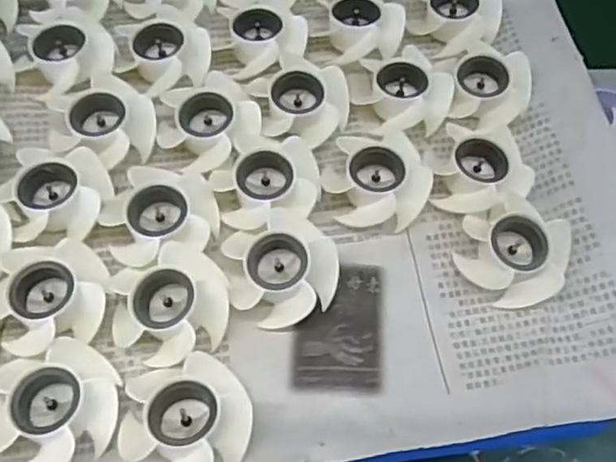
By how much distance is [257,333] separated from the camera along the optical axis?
0.805ft

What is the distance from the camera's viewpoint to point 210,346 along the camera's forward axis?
0.787ft

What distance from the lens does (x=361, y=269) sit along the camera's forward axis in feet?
0.842

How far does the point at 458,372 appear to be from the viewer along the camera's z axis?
0.236m

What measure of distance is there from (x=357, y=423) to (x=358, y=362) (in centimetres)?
2.3

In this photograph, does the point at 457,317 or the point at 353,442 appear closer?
the point at 353,442

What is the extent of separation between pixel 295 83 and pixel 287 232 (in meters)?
0.074

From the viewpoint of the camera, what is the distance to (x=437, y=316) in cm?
24.8

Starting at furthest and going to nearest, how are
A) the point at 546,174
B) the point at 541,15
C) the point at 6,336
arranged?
the point at 541,15 > the point at 546,174 > the point at 6,336

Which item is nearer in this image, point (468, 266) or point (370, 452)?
point (370, 452)

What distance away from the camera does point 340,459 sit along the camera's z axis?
0.711 feet

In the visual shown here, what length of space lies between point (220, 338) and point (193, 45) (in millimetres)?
135

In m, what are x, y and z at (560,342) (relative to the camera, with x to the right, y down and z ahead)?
(0.097, 0.043, 0.242)

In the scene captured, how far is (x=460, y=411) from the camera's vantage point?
22.6cm

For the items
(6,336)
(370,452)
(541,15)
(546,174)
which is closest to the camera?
(370,452)

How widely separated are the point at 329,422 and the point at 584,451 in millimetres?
157

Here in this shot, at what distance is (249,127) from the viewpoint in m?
0.271

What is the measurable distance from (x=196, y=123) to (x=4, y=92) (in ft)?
0.293

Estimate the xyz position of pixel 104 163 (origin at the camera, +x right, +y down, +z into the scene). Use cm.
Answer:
(-8.4, -2.8, 26.5)

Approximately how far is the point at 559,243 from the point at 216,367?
0.453 feet

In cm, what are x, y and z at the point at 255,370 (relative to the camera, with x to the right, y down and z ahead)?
(-2.0, 5.2, 23.8)

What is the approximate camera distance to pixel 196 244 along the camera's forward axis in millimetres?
248
